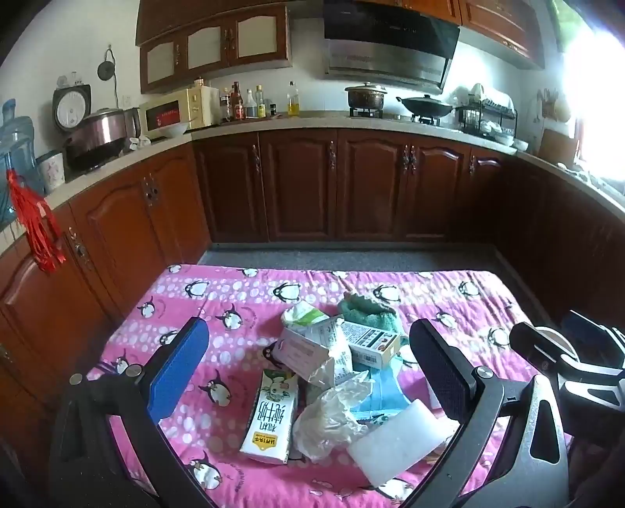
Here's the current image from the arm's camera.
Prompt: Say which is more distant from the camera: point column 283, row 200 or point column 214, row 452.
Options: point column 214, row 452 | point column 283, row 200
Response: point column 283, row 200

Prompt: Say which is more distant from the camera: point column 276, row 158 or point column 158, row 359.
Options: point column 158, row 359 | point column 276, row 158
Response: point column 276, row 158

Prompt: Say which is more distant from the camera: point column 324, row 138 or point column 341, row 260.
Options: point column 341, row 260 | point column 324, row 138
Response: point column 341, row 260

